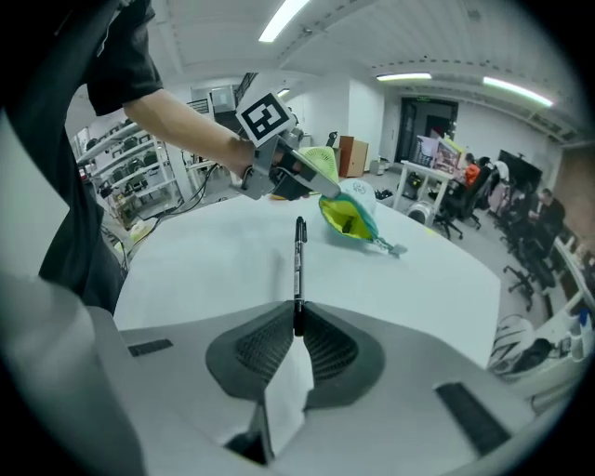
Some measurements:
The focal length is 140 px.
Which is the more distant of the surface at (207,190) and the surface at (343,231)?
surface at (207,190)
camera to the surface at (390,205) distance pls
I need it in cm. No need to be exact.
177
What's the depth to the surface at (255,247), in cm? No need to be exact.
27
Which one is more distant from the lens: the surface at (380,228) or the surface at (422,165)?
surface at (422,165)
